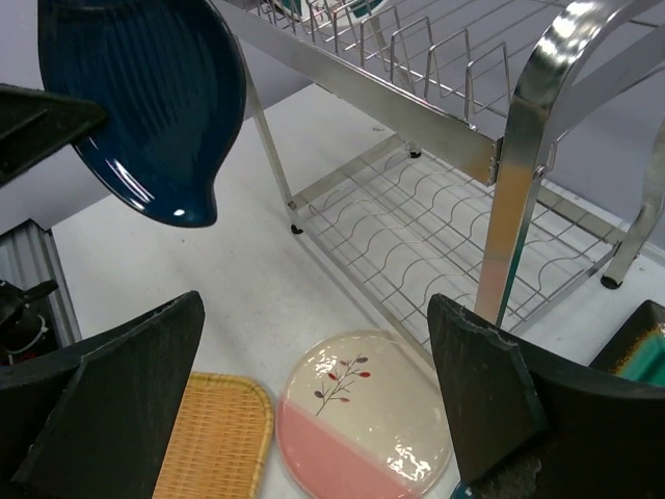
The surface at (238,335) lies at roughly 0.583 metres from the camera.
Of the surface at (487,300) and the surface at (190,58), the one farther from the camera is the surface at (487,300).
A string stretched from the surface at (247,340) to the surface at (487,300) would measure 0.382 metres.
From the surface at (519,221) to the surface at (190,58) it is 0.205 metres.
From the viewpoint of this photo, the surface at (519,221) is 0.212 metres away.
